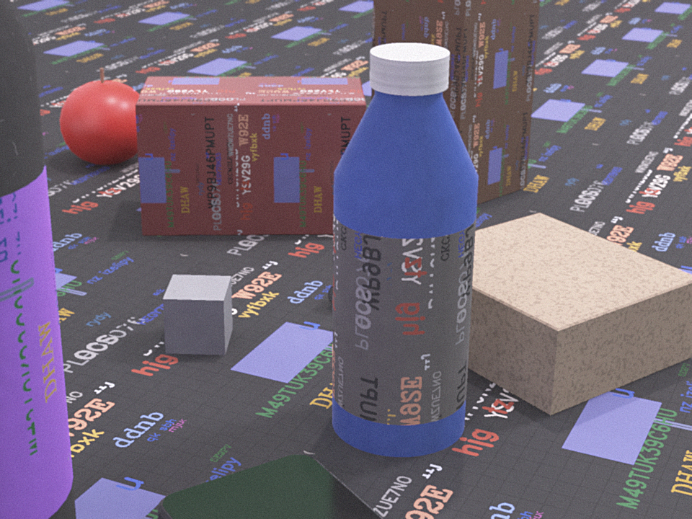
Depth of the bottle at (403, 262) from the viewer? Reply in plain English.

About 46.5 cm from the camera.

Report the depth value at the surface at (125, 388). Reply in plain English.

I'd say 54.9 cm.

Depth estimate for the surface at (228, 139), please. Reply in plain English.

69.9 cm from the camera.

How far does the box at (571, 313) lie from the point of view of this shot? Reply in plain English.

The box at (571, 313) sits about 52.9 cm away.

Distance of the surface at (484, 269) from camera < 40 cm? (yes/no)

No.

